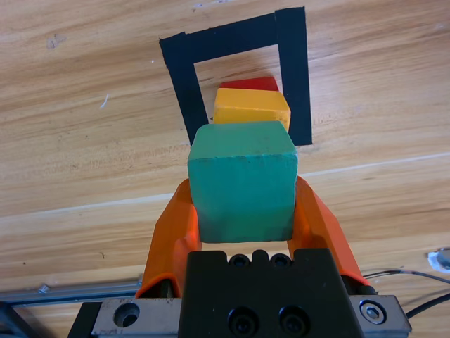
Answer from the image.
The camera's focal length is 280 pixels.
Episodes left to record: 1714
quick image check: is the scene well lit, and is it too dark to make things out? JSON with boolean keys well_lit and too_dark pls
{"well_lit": true, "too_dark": false}

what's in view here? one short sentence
Green, yellow and red blocks, a black square outline, a gripper with orange fingers, and some cables on a wooden surface.

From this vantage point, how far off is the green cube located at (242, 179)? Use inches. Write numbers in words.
four inches

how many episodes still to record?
There are 1714 episodes left to record.

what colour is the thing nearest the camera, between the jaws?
Green, slightly teal

